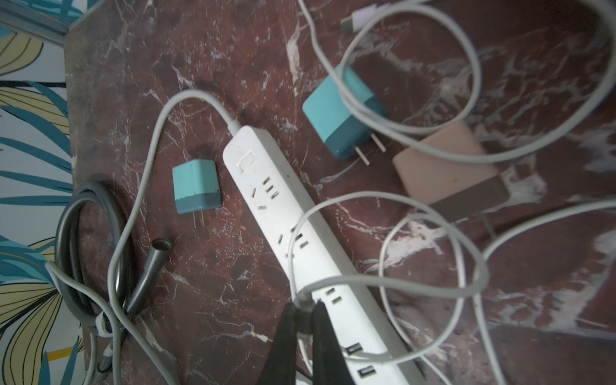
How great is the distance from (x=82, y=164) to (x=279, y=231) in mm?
422

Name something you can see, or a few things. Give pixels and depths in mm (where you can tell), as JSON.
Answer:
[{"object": "white cable", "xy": [301, 294]}, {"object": "white power strip", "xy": [283, 207], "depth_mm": 164}]

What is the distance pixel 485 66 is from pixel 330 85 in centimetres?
9.1

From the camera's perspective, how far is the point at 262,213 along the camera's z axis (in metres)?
0.17

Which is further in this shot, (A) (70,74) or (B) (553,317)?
(A) (70,74)

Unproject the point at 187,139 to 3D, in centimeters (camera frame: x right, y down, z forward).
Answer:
(-13.1, -5.4, 24.8)

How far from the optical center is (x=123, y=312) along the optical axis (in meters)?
0.27

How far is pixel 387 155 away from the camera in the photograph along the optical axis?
153 millimetres

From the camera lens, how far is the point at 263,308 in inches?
8.16

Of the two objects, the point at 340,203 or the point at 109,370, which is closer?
the point at 340,203

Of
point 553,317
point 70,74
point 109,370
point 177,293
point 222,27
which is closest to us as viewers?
point 553,317

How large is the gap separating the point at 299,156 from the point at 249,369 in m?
0.20

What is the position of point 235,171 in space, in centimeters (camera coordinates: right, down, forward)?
(-5.7, -1.5, 18.4)

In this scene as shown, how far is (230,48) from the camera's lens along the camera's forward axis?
21.3 centimetres

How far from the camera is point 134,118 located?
0.29 metres

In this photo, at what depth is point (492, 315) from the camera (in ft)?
0.43

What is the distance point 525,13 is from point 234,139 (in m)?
0.20

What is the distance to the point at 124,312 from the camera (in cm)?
27.3
